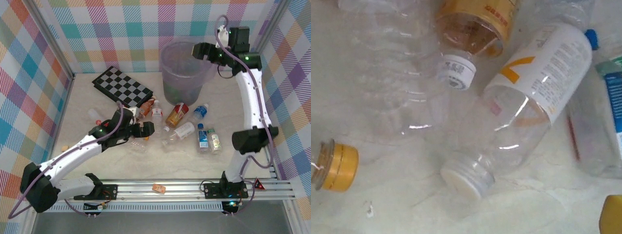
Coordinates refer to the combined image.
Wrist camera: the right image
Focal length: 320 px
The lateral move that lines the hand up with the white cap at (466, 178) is two centimetres to the right.
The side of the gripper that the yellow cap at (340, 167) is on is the left.
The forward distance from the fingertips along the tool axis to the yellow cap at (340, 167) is eight centimetres.
